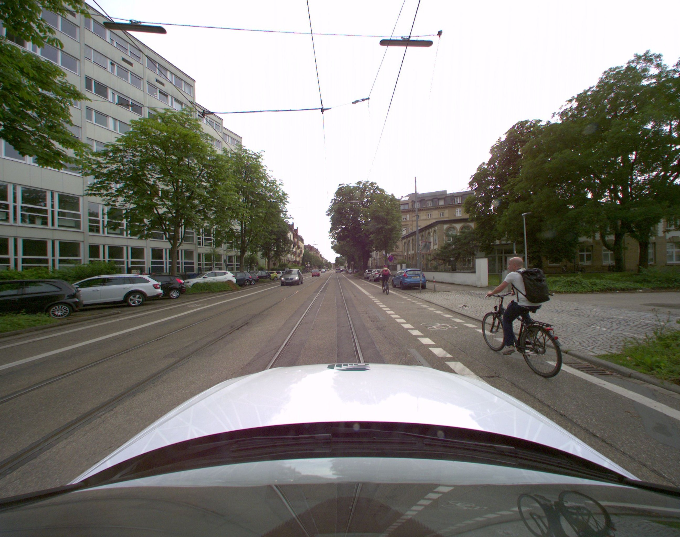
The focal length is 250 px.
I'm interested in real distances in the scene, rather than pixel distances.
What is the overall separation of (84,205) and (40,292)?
59.7 feet

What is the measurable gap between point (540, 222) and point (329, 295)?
19260mm

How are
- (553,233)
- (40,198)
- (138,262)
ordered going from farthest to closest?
1. (138,262)
2. (40,198)
3. (553,233)

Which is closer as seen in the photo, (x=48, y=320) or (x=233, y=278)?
(x=48, y=320)

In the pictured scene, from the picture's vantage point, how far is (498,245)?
3200cm

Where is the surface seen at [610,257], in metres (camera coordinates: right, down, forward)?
(30.59, -1.04, 29.27)

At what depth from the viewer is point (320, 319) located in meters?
7.64

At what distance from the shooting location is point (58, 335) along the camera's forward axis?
21.7 feet

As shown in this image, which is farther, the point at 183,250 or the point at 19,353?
the point at 183,250

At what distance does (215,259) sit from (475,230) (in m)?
34.2

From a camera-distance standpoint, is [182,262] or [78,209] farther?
[182,262]

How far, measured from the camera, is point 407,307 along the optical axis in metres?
9.89

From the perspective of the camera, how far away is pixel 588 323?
653cm

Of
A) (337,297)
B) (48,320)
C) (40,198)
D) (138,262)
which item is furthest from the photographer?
(138,262)

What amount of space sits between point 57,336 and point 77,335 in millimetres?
439

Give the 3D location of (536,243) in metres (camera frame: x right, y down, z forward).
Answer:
(15.93, -1.90, 21.13)

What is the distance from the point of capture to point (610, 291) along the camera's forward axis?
1204cm

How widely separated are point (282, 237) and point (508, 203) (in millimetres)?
30203

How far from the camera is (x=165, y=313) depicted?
31.0 ft

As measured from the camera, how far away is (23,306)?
8142mm

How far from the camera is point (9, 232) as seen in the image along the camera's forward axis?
58.0ft

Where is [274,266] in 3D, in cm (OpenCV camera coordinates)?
(-1898, -28, 6841)

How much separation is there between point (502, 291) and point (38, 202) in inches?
1412
